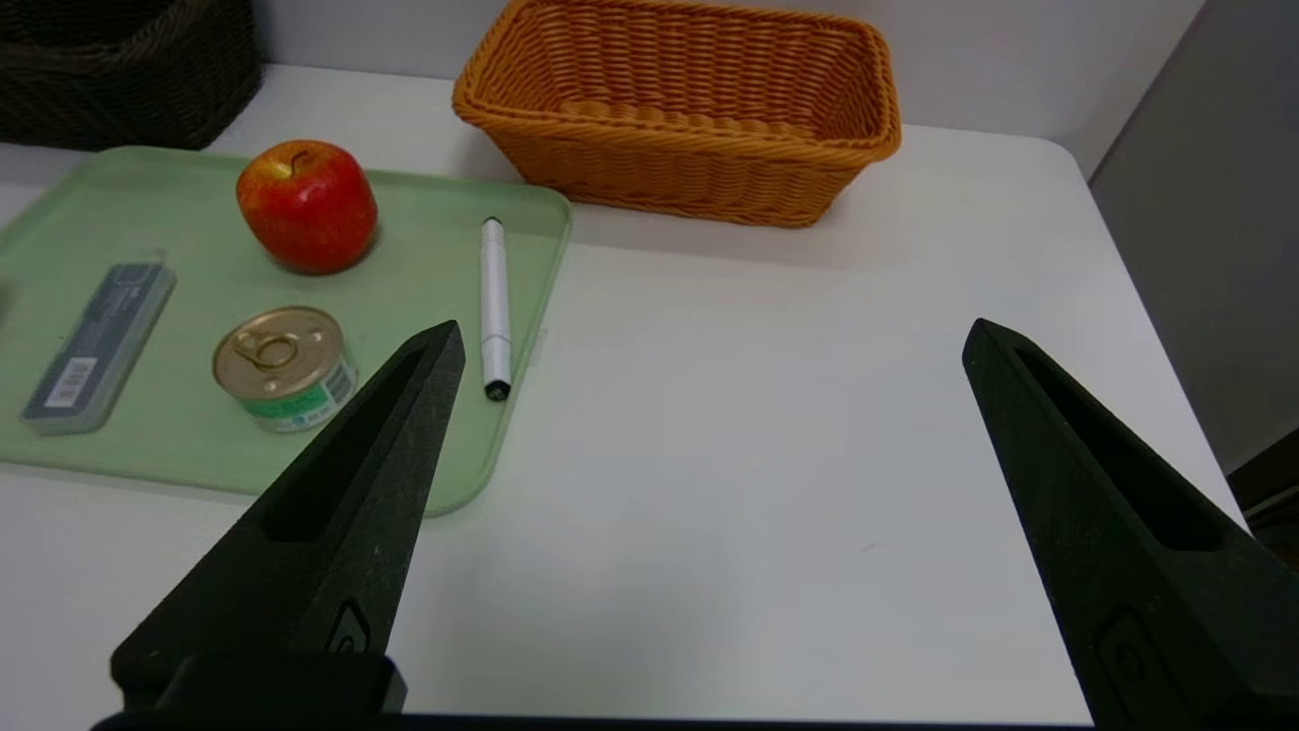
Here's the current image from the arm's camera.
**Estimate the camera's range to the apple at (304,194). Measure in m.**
0.388 m

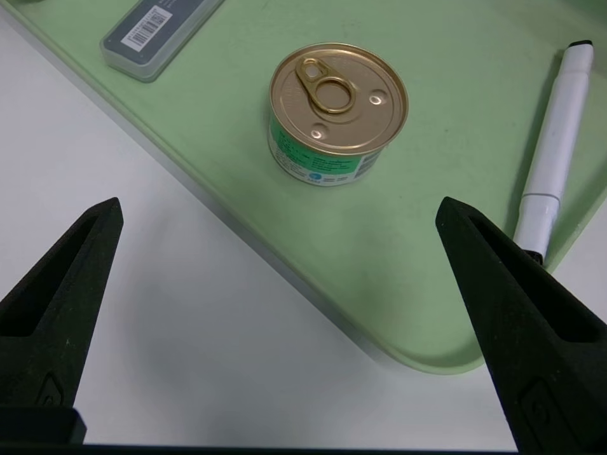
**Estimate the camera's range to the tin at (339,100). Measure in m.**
0.200 m

